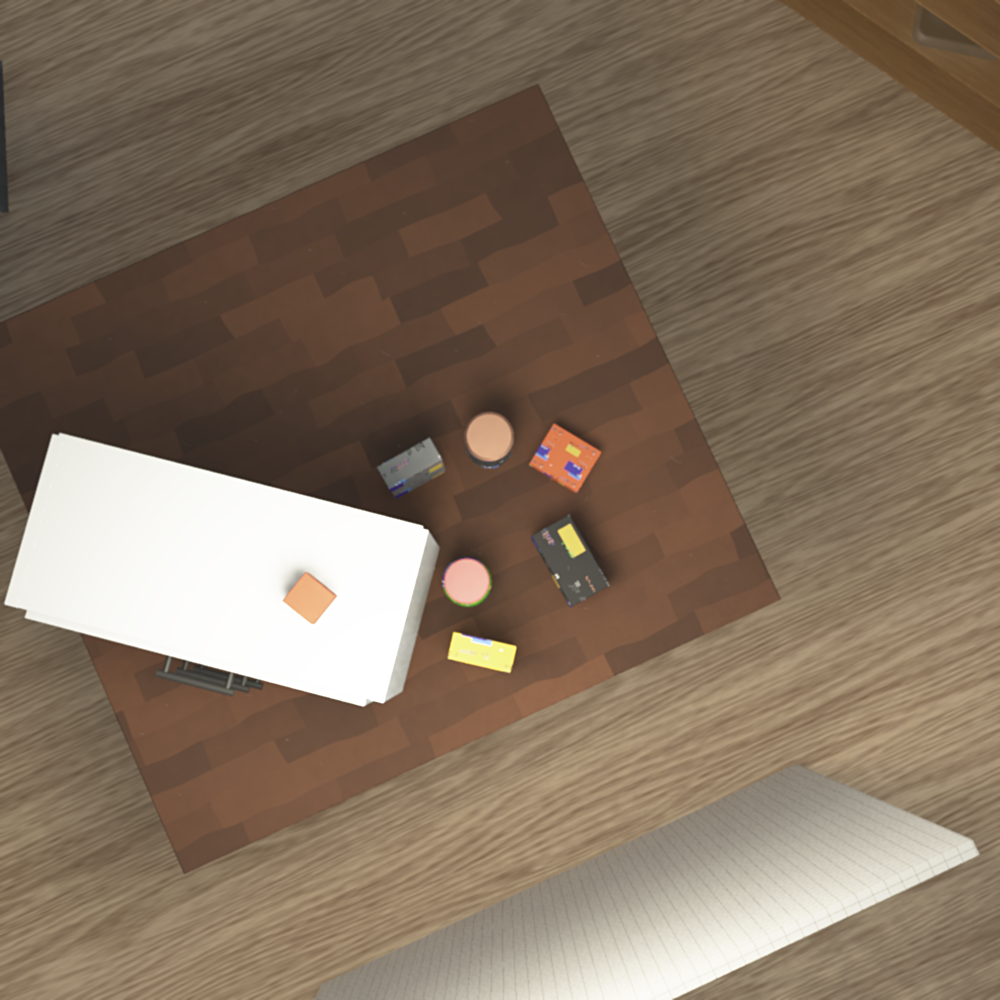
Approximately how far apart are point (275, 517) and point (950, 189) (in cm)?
181.1

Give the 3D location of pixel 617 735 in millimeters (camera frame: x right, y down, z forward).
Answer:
(234, 468, 3114)

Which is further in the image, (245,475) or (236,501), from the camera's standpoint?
(245,475)

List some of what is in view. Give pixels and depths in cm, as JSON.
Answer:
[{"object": "can", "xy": [489, 439], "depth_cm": 233.9}]

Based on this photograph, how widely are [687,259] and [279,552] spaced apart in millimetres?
1451

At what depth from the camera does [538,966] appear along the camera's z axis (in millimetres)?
2357

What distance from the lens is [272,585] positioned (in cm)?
203.3

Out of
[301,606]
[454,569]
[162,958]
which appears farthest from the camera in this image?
[162,958]

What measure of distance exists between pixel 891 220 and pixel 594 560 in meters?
1.26

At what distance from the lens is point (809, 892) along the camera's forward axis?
6.762 ft

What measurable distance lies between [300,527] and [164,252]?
667 millimetres

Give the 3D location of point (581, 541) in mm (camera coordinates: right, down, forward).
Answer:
(123, 63, 2362)

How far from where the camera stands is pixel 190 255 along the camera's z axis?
2474 mm

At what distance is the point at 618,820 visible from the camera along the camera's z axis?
3.10 meters

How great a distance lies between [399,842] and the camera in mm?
3095

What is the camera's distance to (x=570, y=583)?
2.36m

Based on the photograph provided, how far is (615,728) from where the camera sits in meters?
3.12

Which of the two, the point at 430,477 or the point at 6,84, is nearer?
the point at 430,477
